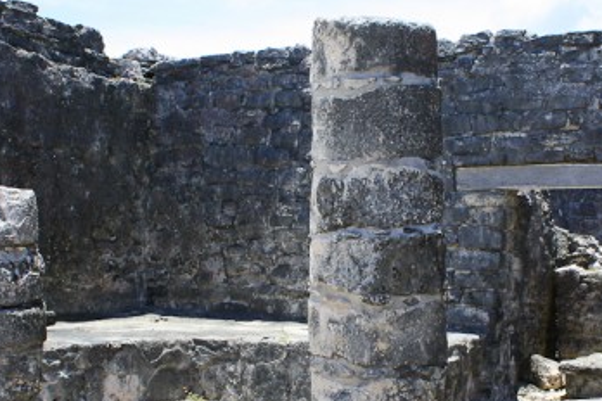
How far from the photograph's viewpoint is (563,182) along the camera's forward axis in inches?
428

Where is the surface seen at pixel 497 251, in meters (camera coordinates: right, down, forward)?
(2.03, 0.53, 11.19)

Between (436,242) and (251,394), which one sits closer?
(436,242)

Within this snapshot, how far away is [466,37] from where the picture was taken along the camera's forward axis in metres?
11.6

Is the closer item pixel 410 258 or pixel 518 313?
pixel 410 258

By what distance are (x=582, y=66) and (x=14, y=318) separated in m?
6.70

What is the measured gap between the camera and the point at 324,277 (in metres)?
5.26

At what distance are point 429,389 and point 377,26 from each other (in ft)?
5.80

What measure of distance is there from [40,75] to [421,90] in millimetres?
7118

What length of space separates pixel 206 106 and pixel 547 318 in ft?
16.2

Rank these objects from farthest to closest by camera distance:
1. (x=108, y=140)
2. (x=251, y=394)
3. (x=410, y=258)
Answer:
(x=108, y=140) → (x=251, y=394) → (x=410, y=258)

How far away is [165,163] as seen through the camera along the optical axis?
1356 centimetres

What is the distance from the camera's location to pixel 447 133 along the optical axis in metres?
11.6

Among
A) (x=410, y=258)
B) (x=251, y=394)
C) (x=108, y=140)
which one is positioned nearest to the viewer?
(x=410, y=258)

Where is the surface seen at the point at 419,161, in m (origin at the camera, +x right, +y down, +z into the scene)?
(0.58, -0.19, 5.28)

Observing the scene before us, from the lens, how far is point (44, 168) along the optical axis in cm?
1161

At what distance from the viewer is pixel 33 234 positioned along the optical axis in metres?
6.54

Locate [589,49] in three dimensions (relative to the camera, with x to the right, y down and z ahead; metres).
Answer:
(2.89, -1.52, 10.88)

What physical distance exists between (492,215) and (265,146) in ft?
9.90

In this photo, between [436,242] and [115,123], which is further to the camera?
[115,123]

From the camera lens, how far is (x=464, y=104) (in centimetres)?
1153

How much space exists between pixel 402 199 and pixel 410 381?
867 mm

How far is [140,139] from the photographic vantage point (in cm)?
1349
